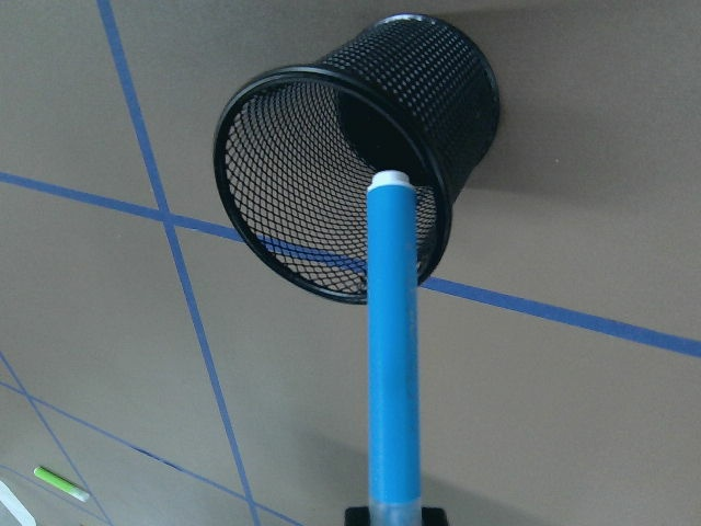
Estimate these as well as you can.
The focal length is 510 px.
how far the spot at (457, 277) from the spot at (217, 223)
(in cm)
approx 17 cm
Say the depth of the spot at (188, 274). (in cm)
It's 40 cm away.
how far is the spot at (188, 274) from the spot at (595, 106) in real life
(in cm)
Close to 31 cm.
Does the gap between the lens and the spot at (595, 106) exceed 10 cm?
Yes.
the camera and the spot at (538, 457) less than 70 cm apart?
Yes.
